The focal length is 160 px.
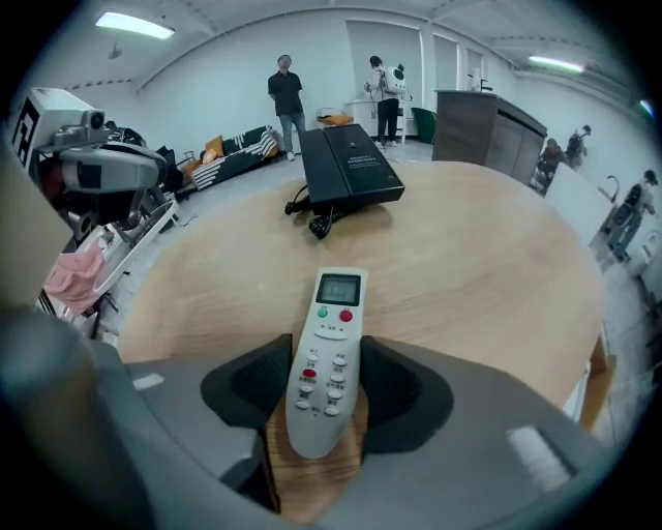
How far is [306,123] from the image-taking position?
2.317 m

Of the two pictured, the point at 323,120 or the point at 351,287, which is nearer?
the point at 351,287

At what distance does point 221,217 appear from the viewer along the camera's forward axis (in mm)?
284

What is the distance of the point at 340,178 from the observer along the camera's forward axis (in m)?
0.188

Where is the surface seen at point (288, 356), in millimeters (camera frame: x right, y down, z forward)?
(-25, 60, 86)

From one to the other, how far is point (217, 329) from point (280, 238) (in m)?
0.134

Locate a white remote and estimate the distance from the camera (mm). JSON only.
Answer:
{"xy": [328, 351], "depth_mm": 89}

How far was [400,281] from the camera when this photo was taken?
14.1 centimetres

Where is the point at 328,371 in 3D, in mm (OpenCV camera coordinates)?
(0, 65, 81)

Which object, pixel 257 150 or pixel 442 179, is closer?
pixel 442 179

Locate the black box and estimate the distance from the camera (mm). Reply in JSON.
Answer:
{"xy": [349, 163], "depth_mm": 198}

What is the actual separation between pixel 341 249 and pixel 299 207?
0.100m

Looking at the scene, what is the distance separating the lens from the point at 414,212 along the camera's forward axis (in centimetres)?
20.3

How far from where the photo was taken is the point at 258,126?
2.242 m

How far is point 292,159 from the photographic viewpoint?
223.5 centimetres

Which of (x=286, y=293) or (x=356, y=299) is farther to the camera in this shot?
(x=286, y=293)

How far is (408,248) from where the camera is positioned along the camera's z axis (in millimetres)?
164

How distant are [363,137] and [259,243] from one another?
0.246 m

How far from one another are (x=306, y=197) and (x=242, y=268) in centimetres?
14.0
